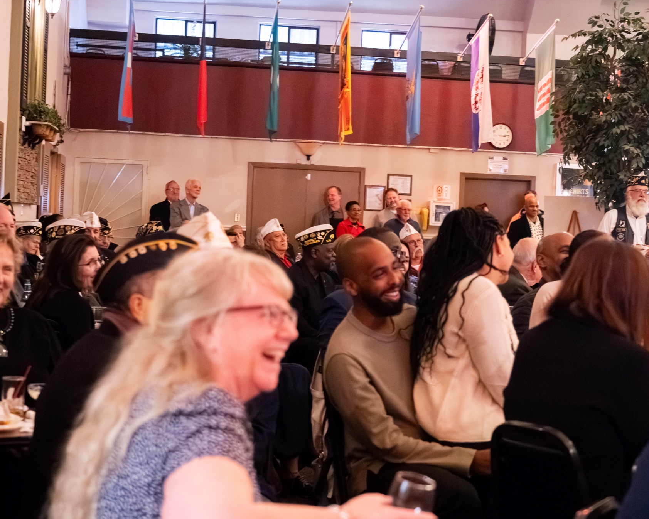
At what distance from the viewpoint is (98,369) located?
201 cm

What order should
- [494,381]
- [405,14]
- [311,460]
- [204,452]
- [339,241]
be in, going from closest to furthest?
1. [204,452]
2. [494,381]
3. [311,460]
4. [339,241]
5. [405,14]

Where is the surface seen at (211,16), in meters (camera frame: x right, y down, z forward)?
(-2.18, -4.71, 16.38)

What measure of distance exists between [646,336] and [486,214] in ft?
3.21

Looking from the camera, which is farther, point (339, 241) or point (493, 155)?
point (493, 155)

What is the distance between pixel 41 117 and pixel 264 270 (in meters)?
8.45

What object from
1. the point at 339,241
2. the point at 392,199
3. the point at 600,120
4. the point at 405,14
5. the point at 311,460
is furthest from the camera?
the point at 405,14

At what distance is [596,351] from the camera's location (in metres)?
2.36

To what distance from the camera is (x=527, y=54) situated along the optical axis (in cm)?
1508

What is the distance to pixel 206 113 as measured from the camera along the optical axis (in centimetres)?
1245

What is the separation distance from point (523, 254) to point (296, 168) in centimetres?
753

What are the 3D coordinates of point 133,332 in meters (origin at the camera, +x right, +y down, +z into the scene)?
(-0.33, 0.13, 1.46)

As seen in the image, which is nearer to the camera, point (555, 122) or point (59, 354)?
point (59, 354)

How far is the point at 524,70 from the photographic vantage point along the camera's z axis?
43.8 ft

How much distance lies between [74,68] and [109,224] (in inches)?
93.9

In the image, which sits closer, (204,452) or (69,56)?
(204,452)

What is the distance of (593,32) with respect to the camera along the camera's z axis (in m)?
8.98

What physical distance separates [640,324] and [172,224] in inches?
387

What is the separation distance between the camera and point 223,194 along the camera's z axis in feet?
42.7

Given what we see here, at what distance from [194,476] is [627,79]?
8.64m

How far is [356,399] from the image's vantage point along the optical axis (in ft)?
9.85

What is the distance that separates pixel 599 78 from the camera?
29.2 feet

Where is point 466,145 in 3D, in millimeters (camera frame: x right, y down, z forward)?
(2225, -1793, 13302)
